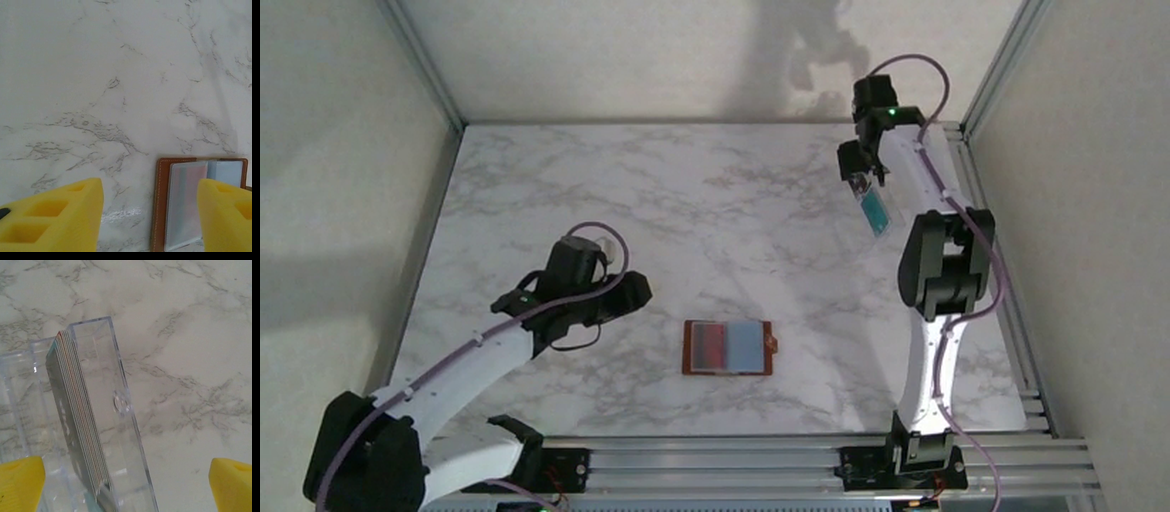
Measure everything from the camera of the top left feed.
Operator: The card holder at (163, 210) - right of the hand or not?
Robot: Yes
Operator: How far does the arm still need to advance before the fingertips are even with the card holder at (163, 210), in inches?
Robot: About 3.0 in
